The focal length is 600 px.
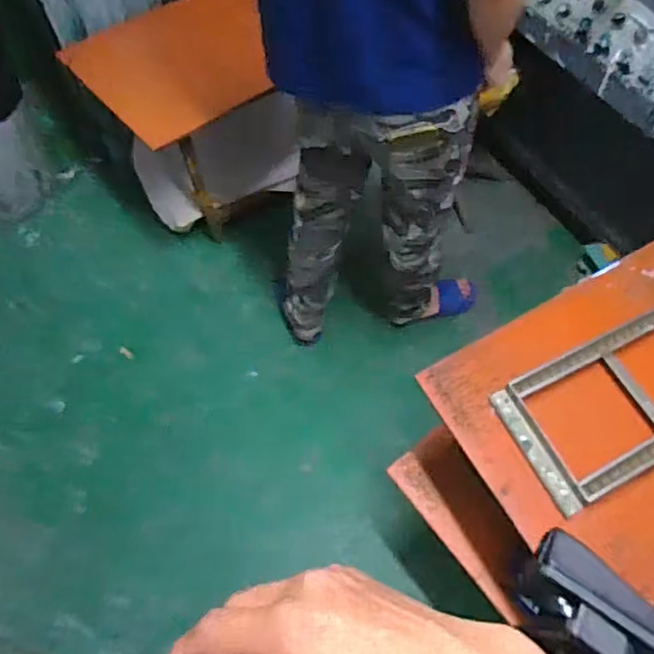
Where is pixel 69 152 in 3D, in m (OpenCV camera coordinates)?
(-0.825, -0.575, 2.026)

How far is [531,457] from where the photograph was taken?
882 millimetres

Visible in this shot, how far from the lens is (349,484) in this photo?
58.52 inches

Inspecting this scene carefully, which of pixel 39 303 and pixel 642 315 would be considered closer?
pixel 642 315

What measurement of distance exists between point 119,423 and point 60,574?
14.30 inches

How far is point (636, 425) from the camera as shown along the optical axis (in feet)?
2.916

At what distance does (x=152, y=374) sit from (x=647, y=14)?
1455 millimetres

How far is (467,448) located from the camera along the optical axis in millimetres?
891

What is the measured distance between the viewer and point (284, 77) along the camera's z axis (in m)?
0.996

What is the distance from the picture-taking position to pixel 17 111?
1.831 meters

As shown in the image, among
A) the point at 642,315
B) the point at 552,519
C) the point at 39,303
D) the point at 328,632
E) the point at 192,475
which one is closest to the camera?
the point at 328,632

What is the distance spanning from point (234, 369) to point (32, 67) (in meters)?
1.085

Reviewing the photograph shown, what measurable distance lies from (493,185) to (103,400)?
4.139 feet

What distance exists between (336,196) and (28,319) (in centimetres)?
98.4

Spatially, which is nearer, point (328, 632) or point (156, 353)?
point (328, 632)

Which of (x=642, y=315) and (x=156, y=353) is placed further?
(x=156, y=353)

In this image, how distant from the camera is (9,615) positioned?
1.418 m

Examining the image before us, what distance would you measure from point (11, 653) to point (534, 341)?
1.220m

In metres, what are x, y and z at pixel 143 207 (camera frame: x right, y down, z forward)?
(-0.566, -0.380, 1.941)

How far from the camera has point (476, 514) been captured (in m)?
1.065

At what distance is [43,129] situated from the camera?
6.362 ft

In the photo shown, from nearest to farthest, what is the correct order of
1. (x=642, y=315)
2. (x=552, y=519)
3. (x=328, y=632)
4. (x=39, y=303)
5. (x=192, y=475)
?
(x=328, y=632) < (x=552, y=519) < (x=642, y=315) < (x=192, y=475) < (x=39, y=303)

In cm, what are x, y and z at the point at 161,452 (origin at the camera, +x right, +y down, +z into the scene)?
(-41.0, 30.9, 163.2)
